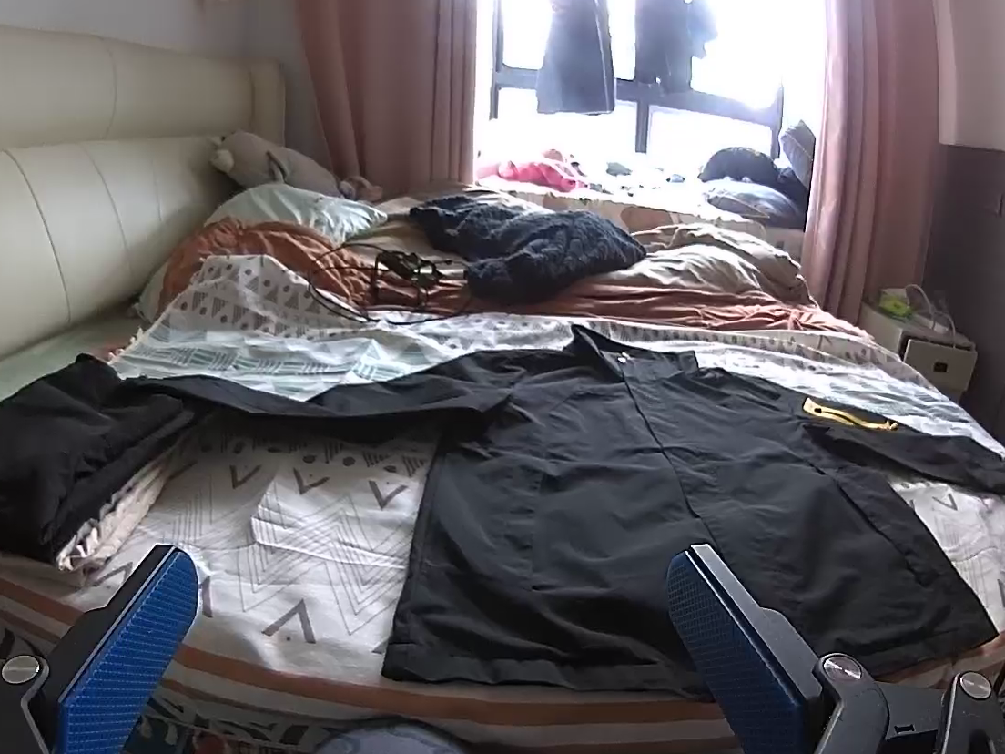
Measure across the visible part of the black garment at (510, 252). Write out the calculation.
Real span: about 50.7 cm
Edges: (430, 243), (628, 267)
Span in pixels = sqrt((628 - 430)^2 + (267 - 243)^2) = 199 px
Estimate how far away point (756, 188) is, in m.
1.796
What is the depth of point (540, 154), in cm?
216.5
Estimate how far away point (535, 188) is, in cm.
188.1
